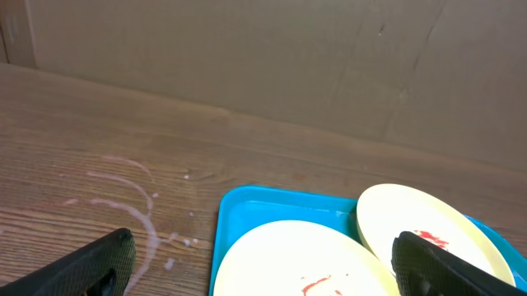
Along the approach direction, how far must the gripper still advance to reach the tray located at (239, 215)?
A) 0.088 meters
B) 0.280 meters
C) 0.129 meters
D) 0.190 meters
D)

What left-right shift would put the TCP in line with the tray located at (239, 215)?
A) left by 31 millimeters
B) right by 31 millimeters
A)

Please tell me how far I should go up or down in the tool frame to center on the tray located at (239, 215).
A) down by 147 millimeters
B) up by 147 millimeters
A)

